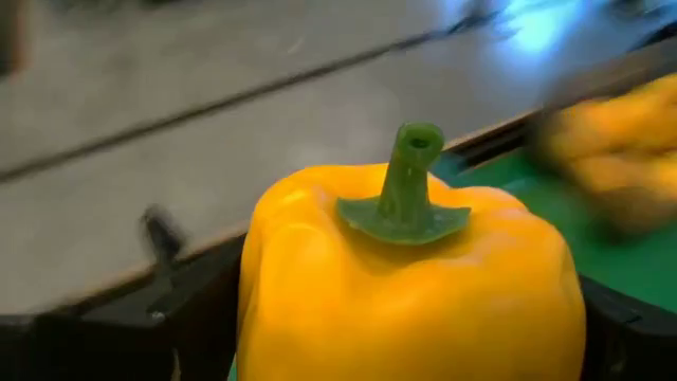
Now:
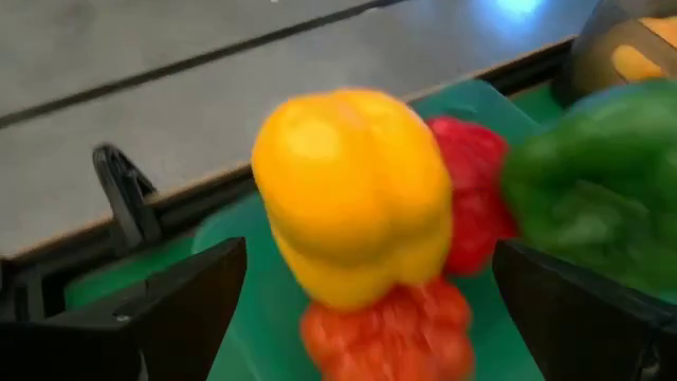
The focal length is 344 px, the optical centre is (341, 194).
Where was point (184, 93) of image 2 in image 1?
[210, 135]
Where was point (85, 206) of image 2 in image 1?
[117, 241]
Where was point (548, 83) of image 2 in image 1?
[518, 150]
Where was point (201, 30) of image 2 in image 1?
[227, 76]
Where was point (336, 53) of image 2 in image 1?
[352, 95]
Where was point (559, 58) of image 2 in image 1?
[527, 129]
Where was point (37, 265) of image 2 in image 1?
[93, 310]
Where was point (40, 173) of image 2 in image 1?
[79, 209]
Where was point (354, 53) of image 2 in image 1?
[369, 95]
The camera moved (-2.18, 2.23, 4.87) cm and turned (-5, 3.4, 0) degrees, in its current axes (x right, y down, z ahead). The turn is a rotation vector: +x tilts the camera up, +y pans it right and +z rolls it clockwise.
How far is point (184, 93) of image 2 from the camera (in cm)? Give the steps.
Same point in image 1: (210, 135)
Lens distortion: small
With the camera's turn undone = (210, 135) rotated by (5, -3.4, 0) degrees = (183, 102)
Parallax in y = 102 - 93 = 9 px, too small to triangulate
Depth by eye ≈ 136.4 cm
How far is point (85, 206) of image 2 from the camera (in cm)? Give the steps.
Same point in image 1: (117, 241)
Lens distortion: small
With the camera's turn undone = (117, 241) rotated by (5, -3.4, 0) degrees = (89, 212)
Parallax in y = 212 - 206 = 6 px, too small to triangulate
Depth by eye ≈ 110.8 cm
